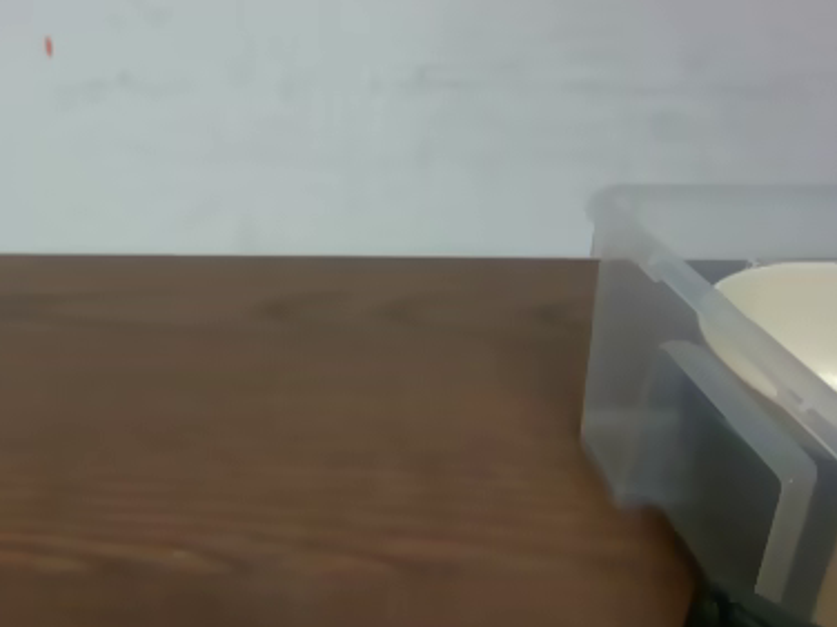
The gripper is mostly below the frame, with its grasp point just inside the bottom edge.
From the viewpoint of this photo, the container near (735, 439) is 26.5 cm away.
Compared with the jaws, the container near (735, 439) is off to the right.
